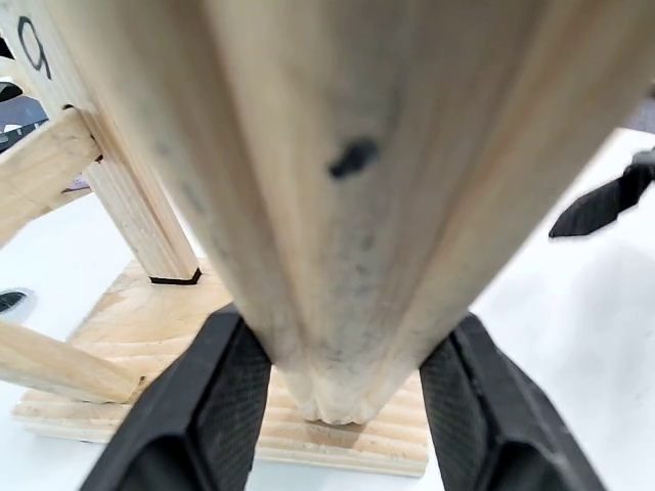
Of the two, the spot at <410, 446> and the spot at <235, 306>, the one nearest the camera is the spot at <235, 306>.
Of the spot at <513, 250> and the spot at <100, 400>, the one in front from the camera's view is the spot at <513, 250>.
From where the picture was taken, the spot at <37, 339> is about 0.134 m away.
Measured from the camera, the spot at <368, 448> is 0.150 m away.
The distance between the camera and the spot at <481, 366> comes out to 0.060 m.
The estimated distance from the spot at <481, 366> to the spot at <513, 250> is 0.024 m.
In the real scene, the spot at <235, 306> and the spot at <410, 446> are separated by 0.124 m, point to point.
